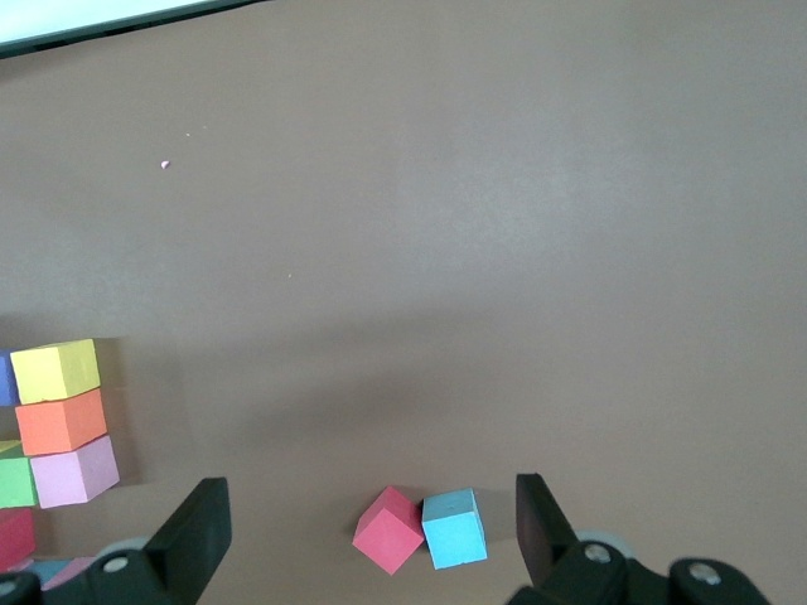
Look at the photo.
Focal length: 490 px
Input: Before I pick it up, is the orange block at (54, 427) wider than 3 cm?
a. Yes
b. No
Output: a
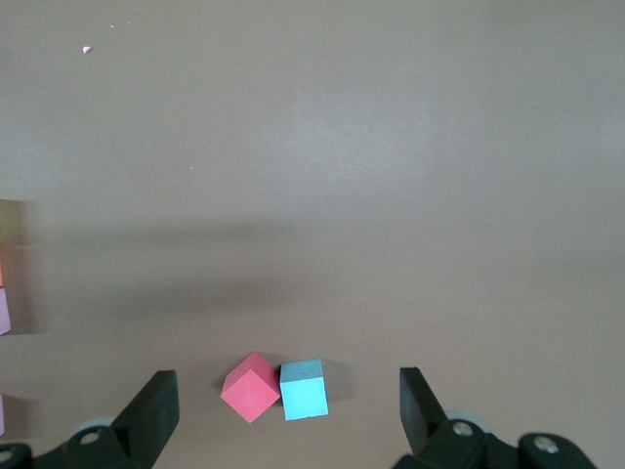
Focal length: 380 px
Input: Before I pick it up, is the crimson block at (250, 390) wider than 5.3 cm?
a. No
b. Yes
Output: b
